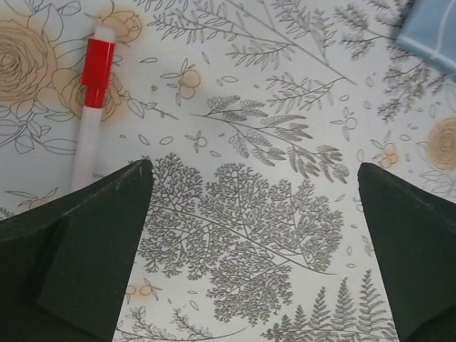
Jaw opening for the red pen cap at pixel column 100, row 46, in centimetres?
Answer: I'd estimate 1.2 centimetres.
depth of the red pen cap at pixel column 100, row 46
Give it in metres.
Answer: 0.170 metres or so.
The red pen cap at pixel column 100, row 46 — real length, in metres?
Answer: 0.040 metres or so.
